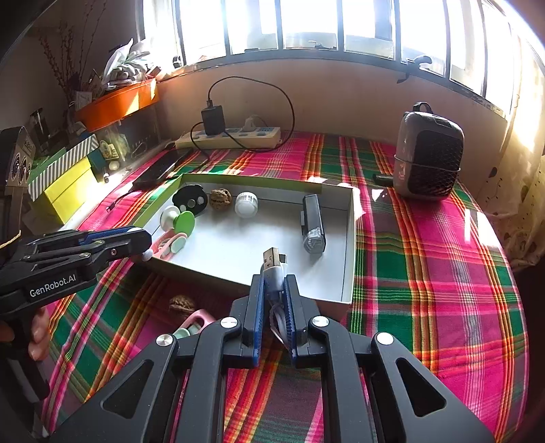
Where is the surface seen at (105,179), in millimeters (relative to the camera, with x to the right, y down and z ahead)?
(-421, -124, 400)

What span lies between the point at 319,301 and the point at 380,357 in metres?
0.09

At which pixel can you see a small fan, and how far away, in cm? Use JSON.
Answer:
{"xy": [429, 159], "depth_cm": 21.5}

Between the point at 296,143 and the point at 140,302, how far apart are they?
41.5cm

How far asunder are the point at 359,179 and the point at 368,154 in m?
0.12

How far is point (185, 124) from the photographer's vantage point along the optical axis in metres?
0.55

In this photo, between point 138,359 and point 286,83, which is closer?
point 138,359

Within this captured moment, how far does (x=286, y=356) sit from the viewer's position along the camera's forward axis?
0.465 feet

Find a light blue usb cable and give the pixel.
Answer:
(274, 273)

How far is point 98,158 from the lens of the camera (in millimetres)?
448

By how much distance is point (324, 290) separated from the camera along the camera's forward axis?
181 mm

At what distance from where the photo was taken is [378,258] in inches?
7.95

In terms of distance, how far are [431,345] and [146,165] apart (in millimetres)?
602

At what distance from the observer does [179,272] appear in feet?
0.58

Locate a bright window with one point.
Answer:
(306, 19)

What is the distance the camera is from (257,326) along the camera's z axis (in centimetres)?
7.7

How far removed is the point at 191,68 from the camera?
0.43 metres

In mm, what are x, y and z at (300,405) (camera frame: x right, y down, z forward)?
(22, 130, 112)

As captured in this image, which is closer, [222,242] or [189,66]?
[222,242]

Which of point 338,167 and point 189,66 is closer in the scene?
point 338,167
